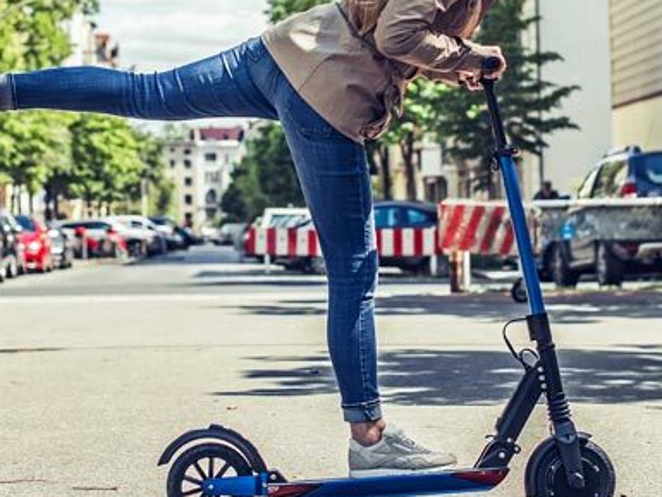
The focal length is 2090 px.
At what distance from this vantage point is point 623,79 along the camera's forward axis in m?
47.6

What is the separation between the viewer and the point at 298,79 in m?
5.59

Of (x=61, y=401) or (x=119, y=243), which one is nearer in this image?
(x=61, y=401)

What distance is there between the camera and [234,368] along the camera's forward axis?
12081mm

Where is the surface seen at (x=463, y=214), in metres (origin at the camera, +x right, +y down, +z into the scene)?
(1.56, -0.41, 24.66)

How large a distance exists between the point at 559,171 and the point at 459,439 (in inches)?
1852

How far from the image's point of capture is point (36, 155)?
2360 inches

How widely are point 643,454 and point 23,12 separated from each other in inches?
2104

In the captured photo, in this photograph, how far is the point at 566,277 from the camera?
2527cm

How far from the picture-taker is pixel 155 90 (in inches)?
218

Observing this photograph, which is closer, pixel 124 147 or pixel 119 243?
pixel 119 243

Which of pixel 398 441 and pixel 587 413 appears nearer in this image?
pixel 398 441

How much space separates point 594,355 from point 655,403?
3315 mm

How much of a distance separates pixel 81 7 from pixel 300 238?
95.1 ft

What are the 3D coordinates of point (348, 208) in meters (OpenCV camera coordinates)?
(0.05, -0.11, 5.72)

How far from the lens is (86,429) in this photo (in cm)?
882

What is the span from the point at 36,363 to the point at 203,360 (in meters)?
1.02

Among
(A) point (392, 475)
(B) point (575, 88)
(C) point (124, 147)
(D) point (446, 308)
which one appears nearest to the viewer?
(A) point (392, 475)

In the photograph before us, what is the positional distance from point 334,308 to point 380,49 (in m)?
0.76

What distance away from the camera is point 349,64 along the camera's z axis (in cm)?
560

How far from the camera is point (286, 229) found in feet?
117

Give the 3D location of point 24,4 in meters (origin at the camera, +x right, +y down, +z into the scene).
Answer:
(-8.64, -6.89, 59.21)

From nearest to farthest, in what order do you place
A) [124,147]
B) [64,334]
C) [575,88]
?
1. [64,334]
2. [575,88]
3. [124,147]
